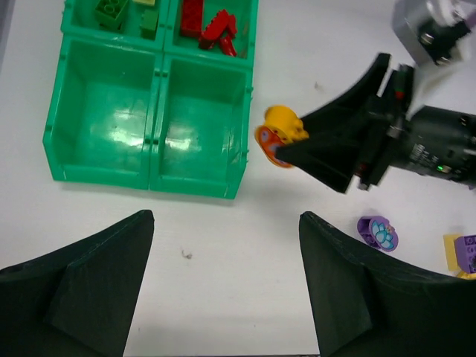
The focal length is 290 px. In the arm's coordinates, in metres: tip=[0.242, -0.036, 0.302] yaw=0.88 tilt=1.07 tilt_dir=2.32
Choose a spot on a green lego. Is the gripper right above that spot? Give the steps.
Green lego: at (108, 14)
Going straight down, the gripper lands at: (184, 226)
Error right in the image ≈ -0.120 m
Error up in the image ≈ 0.289 m
Image right, in the arm's axes = (cos(yaw), sin(yaw)) = (cos(0.88), sin(0.88)) = (0.637, 0.771)
Image up, in the arm's axes = (-sin(yaw), cos(yaw)) = (-0.771, 0.637)
Move = error right × image right + error up × image up = -0.120 × (0.637, 0.771) + 0.289 × (-0.771, 0.637) = (-0.299, 0.092) m
New position = tip + move = (0.242, -0.036) + (-0.299, 0.092) = (-0.057, 0.056) m
Length of the move = √((-0.299)² + 0.092²) = 0.313 m
Lined up (within 0.02 m)? 0.313 ≥ 0.02, so no
